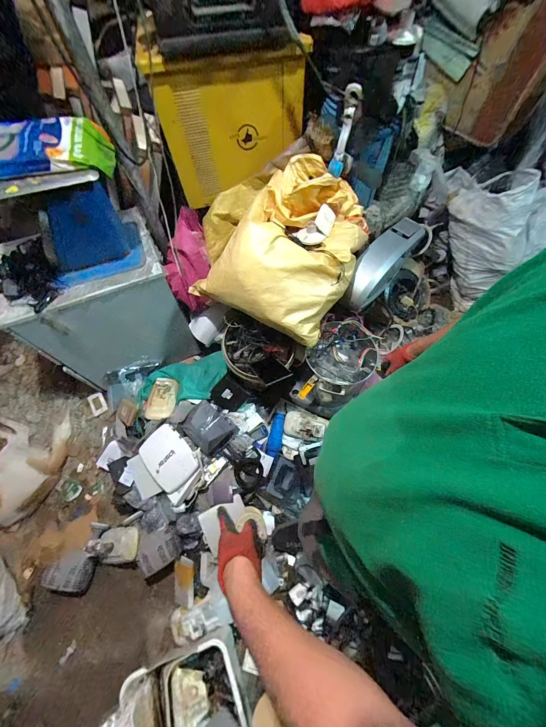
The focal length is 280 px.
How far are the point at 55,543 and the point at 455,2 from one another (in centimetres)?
279.9

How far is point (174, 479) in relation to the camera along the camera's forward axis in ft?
3.577

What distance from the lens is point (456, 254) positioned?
1.447m

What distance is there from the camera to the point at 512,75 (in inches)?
56.87

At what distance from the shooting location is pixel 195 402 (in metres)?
1.243

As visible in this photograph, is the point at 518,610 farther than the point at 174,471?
No

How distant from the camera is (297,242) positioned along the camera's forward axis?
0.969 m

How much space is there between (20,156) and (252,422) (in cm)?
111.5

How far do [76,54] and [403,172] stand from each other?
117.3cm

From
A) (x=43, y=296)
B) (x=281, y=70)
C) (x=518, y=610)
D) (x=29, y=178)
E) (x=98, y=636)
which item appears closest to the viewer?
(x=518, y=610)

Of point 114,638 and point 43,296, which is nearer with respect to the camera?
point 43,296

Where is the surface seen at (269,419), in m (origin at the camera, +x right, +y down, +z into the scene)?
(-0.015, 0.261, 1.294)

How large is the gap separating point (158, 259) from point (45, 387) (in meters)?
1.029

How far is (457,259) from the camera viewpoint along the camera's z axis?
145.3cm

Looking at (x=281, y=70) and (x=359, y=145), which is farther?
(x=359, y=145)

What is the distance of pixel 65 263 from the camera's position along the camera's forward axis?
91.1cm

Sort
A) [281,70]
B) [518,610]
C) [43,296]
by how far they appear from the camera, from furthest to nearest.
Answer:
[43,296], [281,70], [518,610]

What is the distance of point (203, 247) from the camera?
116.7cm

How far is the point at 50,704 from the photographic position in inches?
39.05

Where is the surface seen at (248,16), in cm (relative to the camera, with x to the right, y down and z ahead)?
(-6.2, -86.5, 68.7)

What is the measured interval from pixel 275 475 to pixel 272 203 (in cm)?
106.5

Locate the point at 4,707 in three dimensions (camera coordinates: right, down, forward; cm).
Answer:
(-96.2, 123.4, 98.7)

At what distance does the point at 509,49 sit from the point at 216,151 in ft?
5.198
